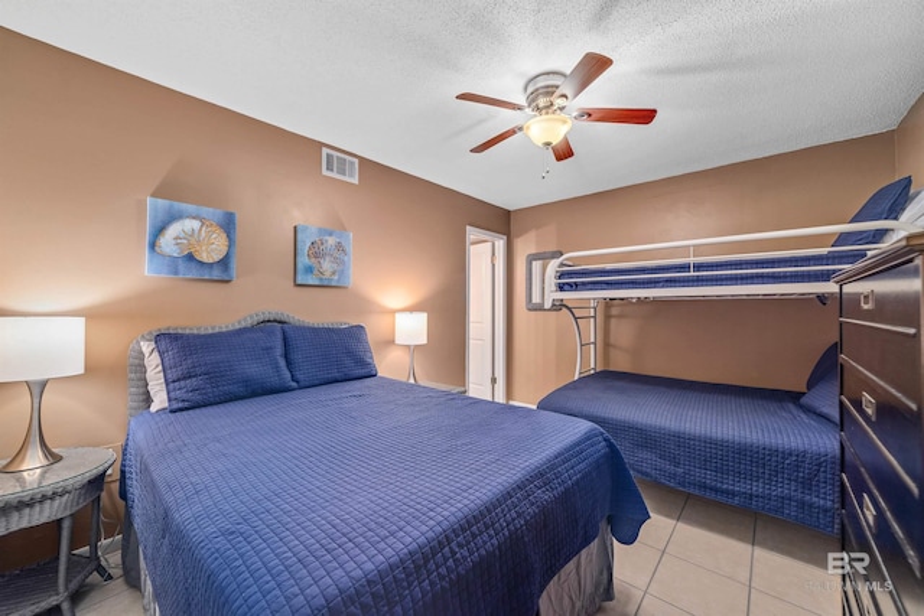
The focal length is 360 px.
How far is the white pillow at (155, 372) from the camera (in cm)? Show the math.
Edge pixels: (149, 340), (159, 411)
Actual size ≈ 36.1 cm
Apparent size = sqrt((159 - 149)^2 + (411 - 340)^2) = 72 px
Distance from the camera = focal length * actual size / apparent size = 360 * 36.1 / 72 = 180.5 cm
